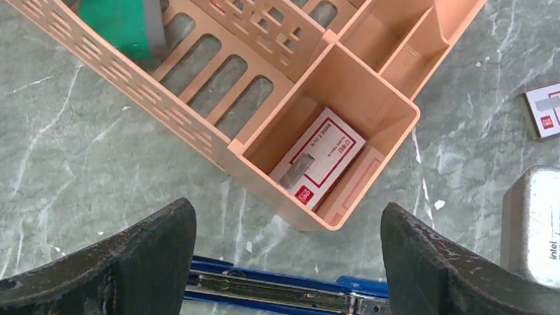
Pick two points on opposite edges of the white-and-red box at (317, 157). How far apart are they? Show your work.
Real size ≈ 3.7 cm
Edges: (297, 141), (340, 176)
Size in pixels = √((340 - 297)² + (176 - 141)²) = 55 px
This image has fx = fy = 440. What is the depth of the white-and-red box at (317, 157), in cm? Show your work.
Depth = focal length × real size / size in pixels = 440 × 3.7 / 55 = 29.6 cm
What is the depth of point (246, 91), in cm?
31.2
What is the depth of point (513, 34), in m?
0.368
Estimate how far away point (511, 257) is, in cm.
14.4
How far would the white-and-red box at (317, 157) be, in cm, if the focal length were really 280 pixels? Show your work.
Depth = focal length × real size / size in pixels = 280 × 3.7 / 55 = 18.8 cm
